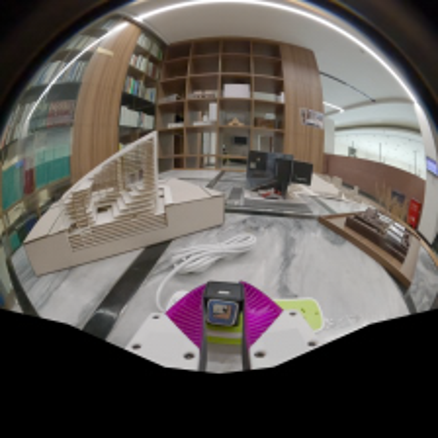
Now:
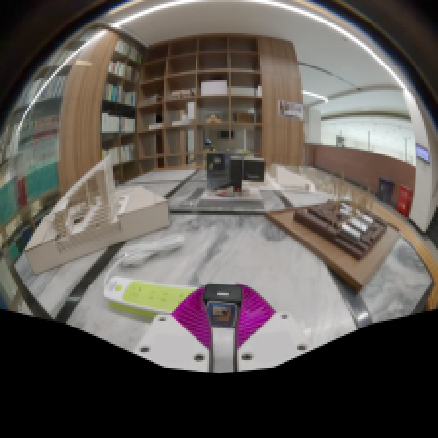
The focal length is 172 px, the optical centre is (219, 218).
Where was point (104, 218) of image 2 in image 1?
[145, 207]
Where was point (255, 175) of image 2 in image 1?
[302, 177]
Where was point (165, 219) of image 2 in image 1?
[219, 216]
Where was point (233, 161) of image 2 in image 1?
[282, 160]
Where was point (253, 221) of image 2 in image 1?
[310, 225]
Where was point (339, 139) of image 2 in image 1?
[351, 151]
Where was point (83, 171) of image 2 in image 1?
[98, 163]
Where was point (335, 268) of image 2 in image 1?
[391, 270]
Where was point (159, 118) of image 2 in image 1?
[178, 118]
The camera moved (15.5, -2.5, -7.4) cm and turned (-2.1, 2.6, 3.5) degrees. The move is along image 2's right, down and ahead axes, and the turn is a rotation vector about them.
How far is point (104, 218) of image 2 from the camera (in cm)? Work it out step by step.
Match in image 1: (145, 207)
Lens distortion: too large to triangulate
Estimated depth ≈ 41.0 cm
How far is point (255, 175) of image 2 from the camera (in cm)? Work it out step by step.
Match in image 1: (302, 177)
Lens distortion: too large to triangulate
Estimated depth ≈ 73.5 cm
